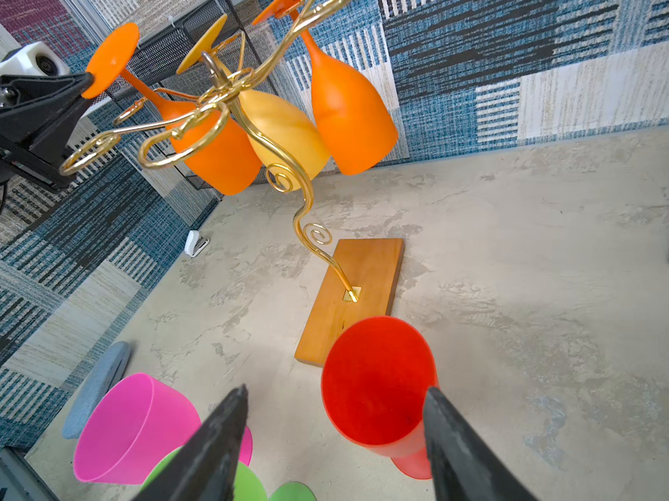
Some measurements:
Does the gap between the lens and the point at (176, 229) exceed 40 cm? Yes or no?

Yes

I want to know how far the point at (422, 27) is from the camera.

The depth is 47.5 cm.

Please report the distance between the lens and the point at (531, 390).

29.6 cm, roughly.

i need the depth for the point at (4, 156)

Roughly 23.9 cm from the viewpoint.

is the point at (238, 391) more distant from the lens than the point at (25, 285)
Yes or no?

No

Quick one: depth of the point at (486, 161)?

Maybe 53.3 cm.

